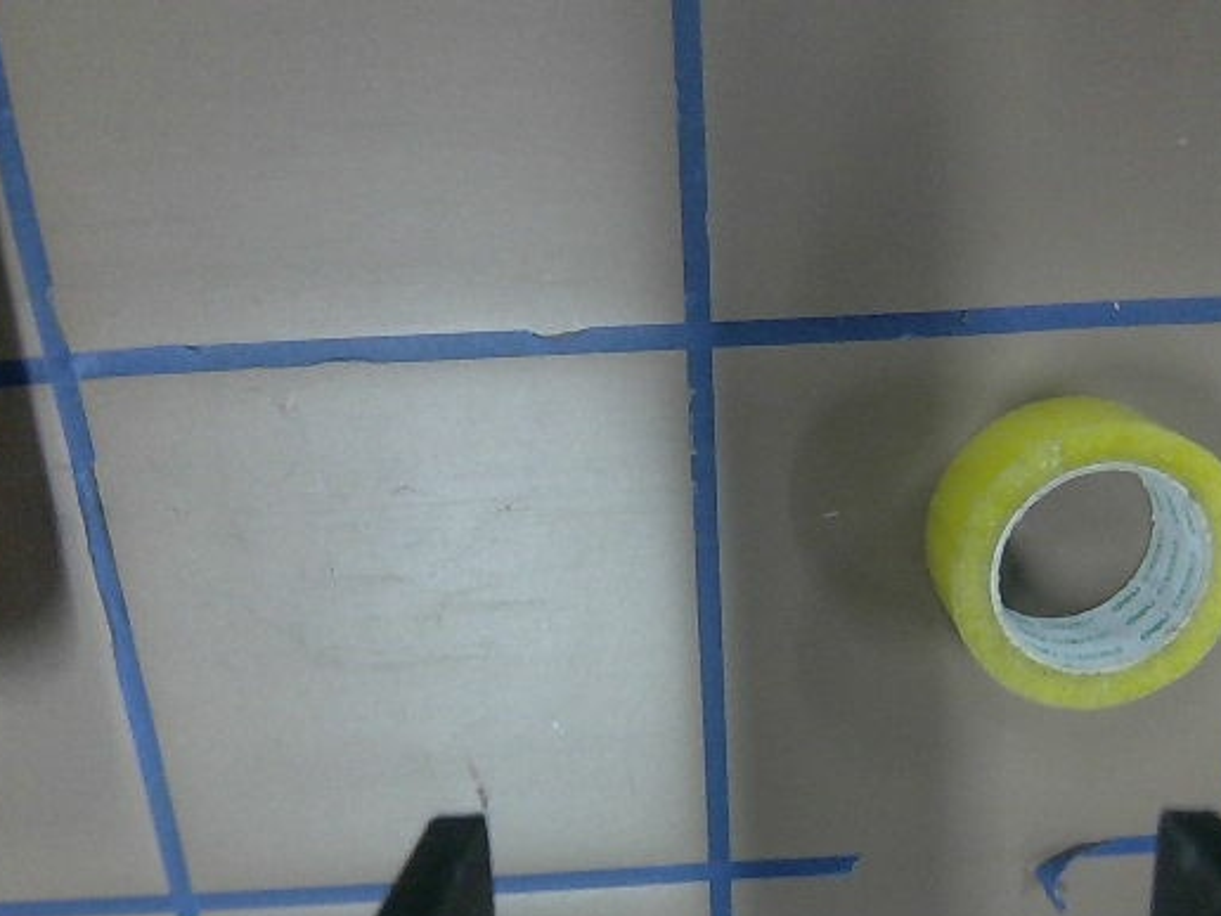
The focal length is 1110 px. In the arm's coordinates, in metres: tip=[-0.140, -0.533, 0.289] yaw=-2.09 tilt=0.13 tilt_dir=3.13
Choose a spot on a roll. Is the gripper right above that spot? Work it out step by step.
Roll: pixel (1113, 652)
Where the gripper would land: (740, 437)
Gap right in the image ≈ 0.141 m
Gap up in the image ≈ -0.081 m
Image right, in the arm's axes = (cos(yaw), sin(yaw)) = (cos(-2.09), sin(-2.09)) = (-0.496, -0.868)
Image up, in the arm's axes = (-sin(yaw), cos(yaw)) = (0.868, -0.496)
Move = gap right × image right + gap up × image up = 0.141 × (-0.496, -0.868) + (-0.081) × (0.868, -0.496) = (-0.140, -0.082) m
Goal = tip + move = (-0.140, -0.533) + (-0.140, -0.082) = (-0.280, -0.615) m
Length of the move = √((-0.140)² + (-0.082)²) = 0.162 m
Lined up (within 0.02 m)? 0.162 ≥ 0.02, so no
